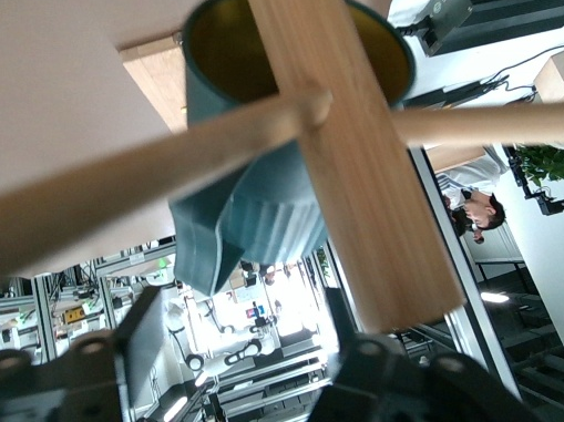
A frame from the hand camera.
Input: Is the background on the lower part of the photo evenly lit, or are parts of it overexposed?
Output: Parts of it are overexposed
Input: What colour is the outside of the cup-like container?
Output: Dark teal
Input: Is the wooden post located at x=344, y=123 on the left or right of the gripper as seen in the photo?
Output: Easy: right.
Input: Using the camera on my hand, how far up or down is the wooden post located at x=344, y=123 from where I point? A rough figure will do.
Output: Offset is 0.08m up.
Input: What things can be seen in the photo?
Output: A wooden rack with pegs, a cup-like container, black gripper fingers, a person, a green plant, metal frames and robot arms are in view.
